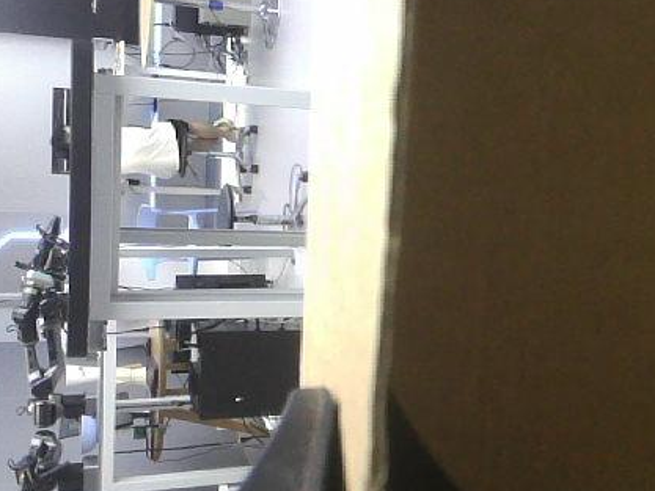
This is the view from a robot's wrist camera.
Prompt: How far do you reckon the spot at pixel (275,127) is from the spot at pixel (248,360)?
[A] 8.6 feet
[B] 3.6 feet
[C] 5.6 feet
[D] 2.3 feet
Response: [C]

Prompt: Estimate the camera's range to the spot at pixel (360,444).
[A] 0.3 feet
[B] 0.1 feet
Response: [A]

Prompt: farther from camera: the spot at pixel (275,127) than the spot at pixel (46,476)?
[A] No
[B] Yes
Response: [B]

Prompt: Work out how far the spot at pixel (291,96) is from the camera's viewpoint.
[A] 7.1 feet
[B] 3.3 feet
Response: [A]

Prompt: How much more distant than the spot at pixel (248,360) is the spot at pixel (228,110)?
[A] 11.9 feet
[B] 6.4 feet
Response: [B]

